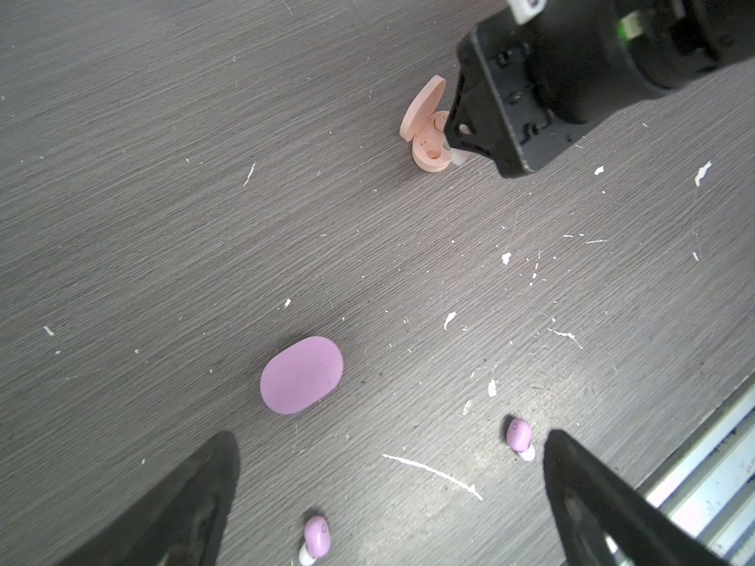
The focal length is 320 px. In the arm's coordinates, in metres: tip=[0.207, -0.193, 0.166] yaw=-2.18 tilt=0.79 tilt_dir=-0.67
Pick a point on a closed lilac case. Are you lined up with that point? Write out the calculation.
Closed lilac case: pixel (301, 375)
Spot straight below the gripper: (371, 410)
Error right in the picture ≈ -0.050 m
Error up in the picture ≈ 0.024 m
Picture right, in the arm's axes = (cos(yaw), sin(yaw)) = (cos(-2.18), sin(-2.18)) = (-0.572, -0.820)
Picture up, in the arm's axes = (-sin(yaw), cos(yaw)) = (0.820, -0.572)
Move = error right * picture right + error up * picture up = -0.050 * (-0.572, -0.820) + 0.024 * (0.820, -0.572) = (0.048, 0.027) m
Target = tip + move = (0.207, -0.193) + (0.048, 0.027) = (0.255, -0.166) m
Distance to move = sqrt(0.048^2 + 0.027^2) = 0.055 m
Lined up (within 0.02 m)? 0.055 >= 0.02, so no
